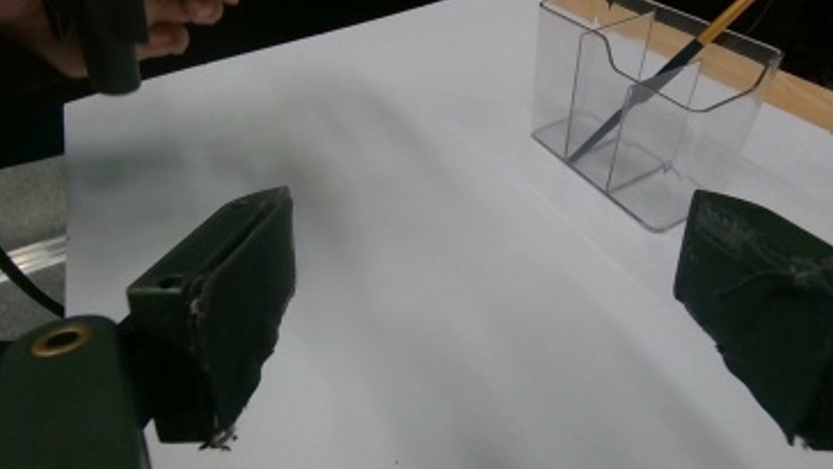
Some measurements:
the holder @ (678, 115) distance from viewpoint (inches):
9.7
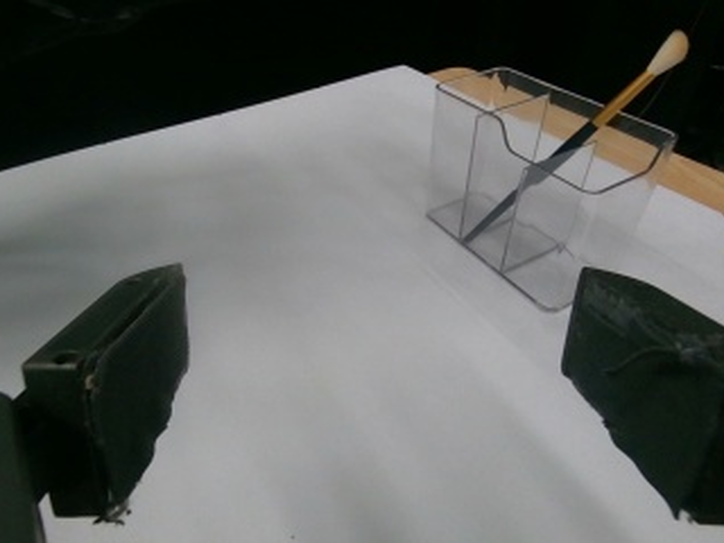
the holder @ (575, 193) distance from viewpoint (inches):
9.6
